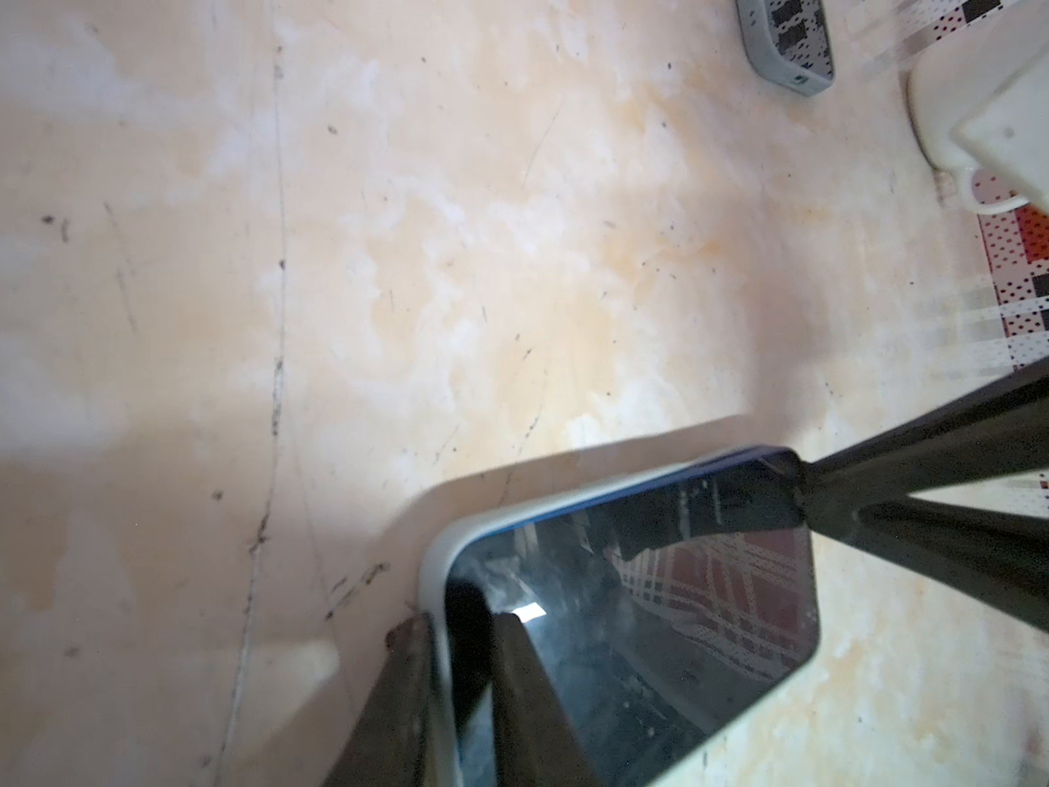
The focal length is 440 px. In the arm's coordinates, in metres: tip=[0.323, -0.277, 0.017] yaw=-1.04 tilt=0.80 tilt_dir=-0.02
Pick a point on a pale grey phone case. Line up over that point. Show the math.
Pale grey phone case: at (438, 566)
Where the gripper would land: (457, 645)
Offset right in the image ≈ -0.004 m
Offset up in the image ≈ 0.015 m
Image right, in the arm's axes = (cos(yaw), sin(yaw)) = (cos(-1.04), sin(-1.04)) = (0.506, -0.862)
Image up, in the arm's axes = (-sin(yaw), cos(yaw)) = (0.862, 0.506)
Move = offset right * image right + offset up * image up = -0.004 * (0.506, -0.862) + 0.015 * (0.862, 0.506) = (0.011, 0.011) m
Target = tip + move = (0.323, -0.277) + (0.011, 0.011) = (0.334, -0.266) m
Distance to move = sqrt(0.011^2 + 0.011^2) = 0.016 m
Lined up to begin with (within 0.02 m)? 0.016 < 0.02, so yes
